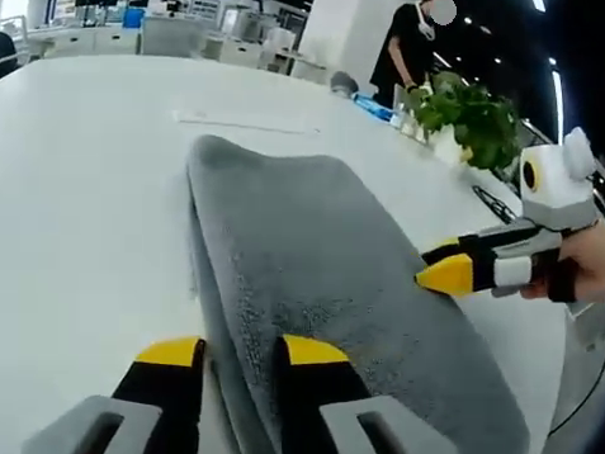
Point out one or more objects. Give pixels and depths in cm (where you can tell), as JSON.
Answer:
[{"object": "grey terry towel", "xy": [325, 263], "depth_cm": 16.9}, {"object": "white worktop", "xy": [33, 199], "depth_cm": 12.3}, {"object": "green leafy plant", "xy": [477, 117]}]

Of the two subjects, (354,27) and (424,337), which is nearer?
(424,337)

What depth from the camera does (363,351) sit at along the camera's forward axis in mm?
131

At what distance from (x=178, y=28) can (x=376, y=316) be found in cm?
245.6

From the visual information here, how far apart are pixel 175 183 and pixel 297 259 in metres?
0.12

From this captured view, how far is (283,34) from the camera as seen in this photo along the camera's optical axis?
2.63 m

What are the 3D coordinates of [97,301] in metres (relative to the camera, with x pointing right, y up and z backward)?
(-0.104, -0.041, -0.106)

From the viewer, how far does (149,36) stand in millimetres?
1440

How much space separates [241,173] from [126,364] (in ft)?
0.56

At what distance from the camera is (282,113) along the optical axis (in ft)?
1.51

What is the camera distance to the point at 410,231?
0.29 meters

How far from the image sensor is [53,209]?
128 millimetres

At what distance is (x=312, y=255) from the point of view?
170mm

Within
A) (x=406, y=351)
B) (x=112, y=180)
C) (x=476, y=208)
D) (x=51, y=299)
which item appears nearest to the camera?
(x=51, y=299)

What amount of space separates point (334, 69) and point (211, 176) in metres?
3.23

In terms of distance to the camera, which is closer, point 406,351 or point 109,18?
point 406,351

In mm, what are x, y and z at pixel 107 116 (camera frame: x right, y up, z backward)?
(-239, 141, -250)

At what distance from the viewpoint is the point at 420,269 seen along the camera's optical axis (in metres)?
0.21
